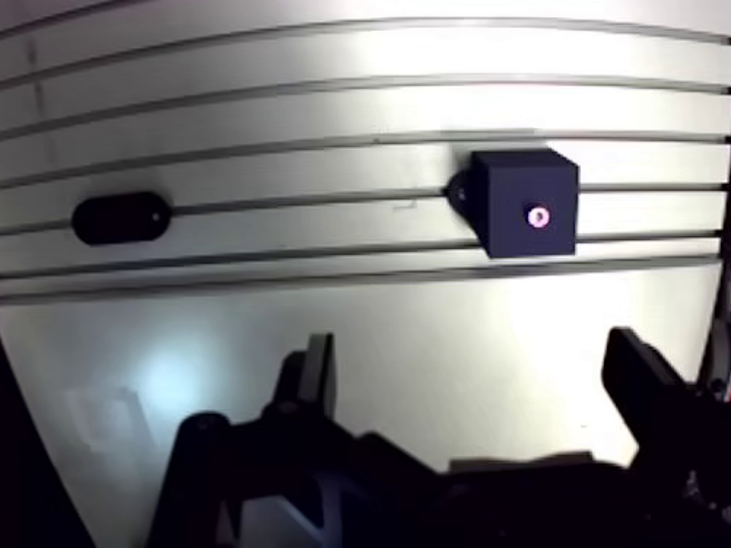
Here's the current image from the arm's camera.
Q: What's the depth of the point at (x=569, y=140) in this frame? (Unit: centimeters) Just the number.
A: 47
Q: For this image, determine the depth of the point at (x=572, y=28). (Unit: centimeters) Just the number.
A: 43
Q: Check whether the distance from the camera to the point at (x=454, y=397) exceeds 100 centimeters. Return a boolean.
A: False
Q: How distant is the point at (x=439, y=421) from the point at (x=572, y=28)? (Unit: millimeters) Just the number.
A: 414
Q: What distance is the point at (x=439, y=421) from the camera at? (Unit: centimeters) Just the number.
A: 58
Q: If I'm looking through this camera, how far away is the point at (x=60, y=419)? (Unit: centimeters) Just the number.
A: 58
